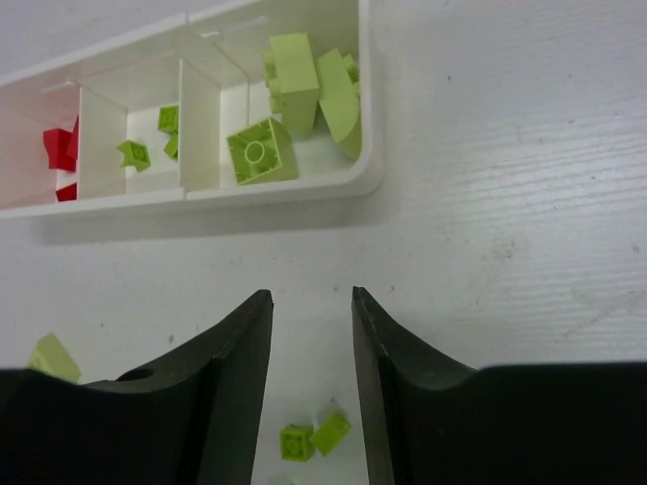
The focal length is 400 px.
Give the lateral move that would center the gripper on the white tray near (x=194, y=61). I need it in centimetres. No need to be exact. It comes to 7 centimetres to the left.
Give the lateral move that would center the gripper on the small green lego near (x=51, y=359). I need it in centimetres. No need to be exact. It comes to 21 centimetres to the left.
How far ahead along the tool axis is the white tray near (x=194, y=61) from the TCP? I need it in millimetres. Something like 156 millimetres.
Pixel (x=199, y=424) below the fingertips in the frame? Yes.
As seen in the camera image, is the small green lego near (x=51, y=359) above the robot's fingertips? No.
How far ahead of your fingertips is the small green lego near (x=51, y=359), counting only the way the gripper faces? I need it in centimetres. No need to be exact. Roughly 5 centimetres ahead of the tips.
